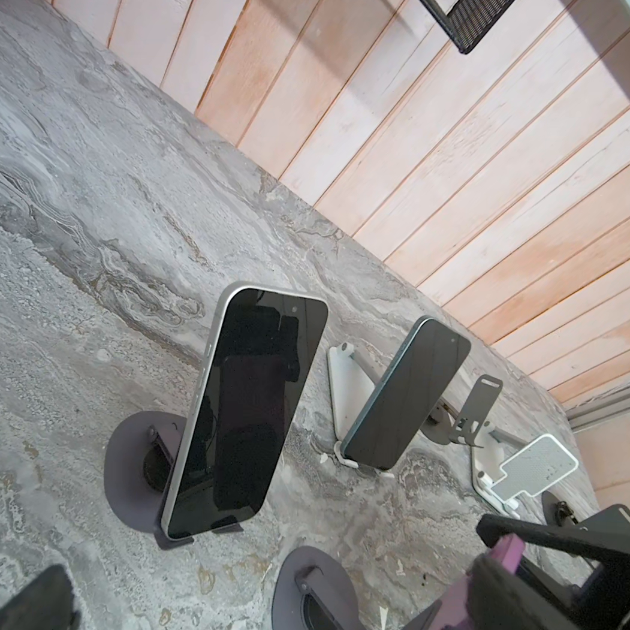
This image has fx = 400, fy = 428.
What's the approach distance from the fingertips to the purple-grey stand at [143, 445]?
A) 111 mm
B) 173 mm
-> B
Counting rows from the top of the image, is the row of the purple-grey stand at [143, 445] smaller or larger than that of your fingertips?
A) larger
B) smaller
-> B
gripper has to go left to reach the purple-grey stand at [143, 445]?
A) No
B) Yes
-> B
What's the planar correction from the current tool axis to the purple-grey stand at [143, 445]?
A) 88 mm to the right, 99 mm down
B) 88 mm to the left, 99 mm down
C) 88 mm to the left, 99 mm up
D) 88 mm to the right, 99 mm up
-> B
